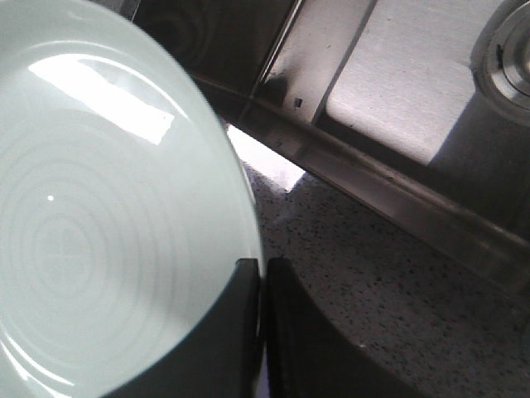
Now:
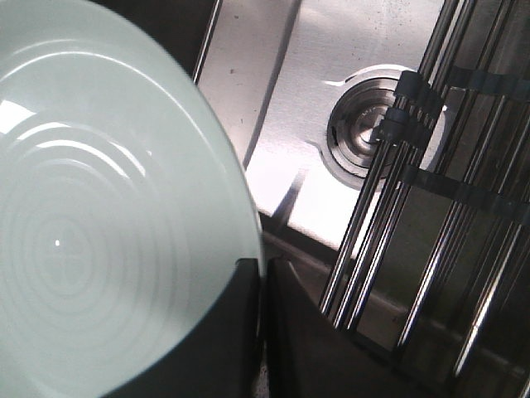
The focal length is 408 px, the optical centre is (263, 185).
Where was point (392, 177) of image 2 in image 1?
out of view
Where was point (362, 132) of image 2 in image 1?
out of view
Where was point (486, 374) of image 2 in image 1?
out of view
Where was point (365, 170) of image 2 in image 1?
out of view
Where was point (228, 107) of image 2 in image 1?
[350, 16]
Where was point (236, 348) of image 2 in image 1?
on the gripper
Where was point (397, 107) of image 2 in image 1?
out of view
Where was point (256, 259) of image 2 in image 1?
on the gripper
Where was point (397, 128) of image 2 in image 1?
out of view
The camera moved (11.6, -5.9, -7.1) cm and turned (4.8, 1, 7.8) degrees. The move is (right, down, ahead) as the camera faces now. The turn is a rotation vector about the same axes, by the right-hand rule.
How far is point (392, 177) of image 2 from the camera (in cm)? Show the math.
Same point in image 1: out of view, so can't triangulate
Depth ≈ 27.7 cm
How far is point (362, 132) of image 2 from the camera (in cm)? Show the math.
Same point in image 1: out of view, so can't triangulate
Depth ≈ 45.8 cm
